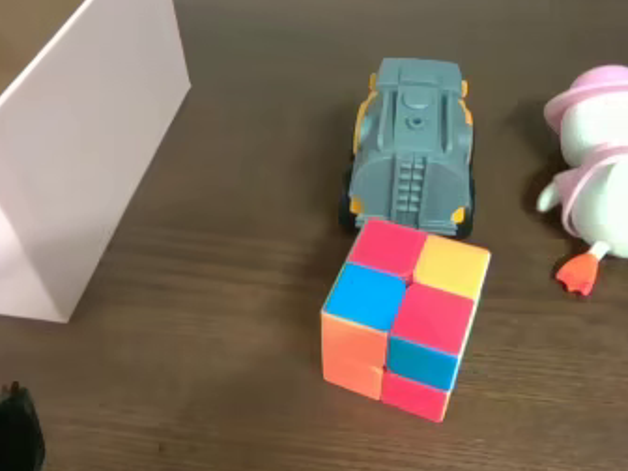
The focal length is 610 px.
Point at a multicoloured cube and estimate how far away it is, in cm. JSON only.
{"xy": [399, 313], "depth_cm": 21.0}
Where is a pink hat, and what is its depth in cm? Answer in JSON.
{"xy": [610, 79], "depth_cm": 30.9}
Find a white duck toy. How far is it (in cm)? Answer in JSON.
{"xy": [623, 193], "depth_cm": 26.8}
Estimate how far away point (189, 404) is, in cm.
23.9
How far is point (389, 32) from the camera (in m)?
0.441
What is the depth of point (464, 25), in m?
0.449
